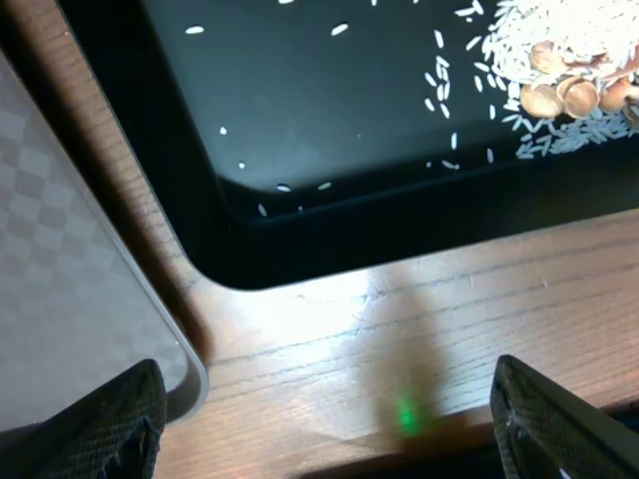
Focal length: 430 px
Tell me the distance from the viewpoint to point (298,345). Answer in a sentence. The camera is separated from point (298,345) by 25.6 cm.
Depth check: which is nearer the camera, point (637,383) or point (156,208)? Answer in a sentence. Between point (637,383) and point (156,208), the one closer to the camera is point (156,208).
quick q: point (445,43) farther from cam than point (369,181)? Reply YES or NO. NO.
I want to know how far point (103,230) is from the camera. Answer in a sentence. Looking through the camera, point (103,230) is about 20.9 cm away.
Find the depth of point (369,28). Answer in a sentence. Relative to the camera, point (369,28) sits at a depth of 16.3 cm.
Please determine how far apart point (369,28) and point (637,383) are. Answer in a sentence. The distance from point (369,28) to point (637,383) is 28.1 cm.
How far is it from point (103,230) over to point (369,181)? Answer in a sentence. Point (103,230) and point (369,181) are 13.0 cm apart.
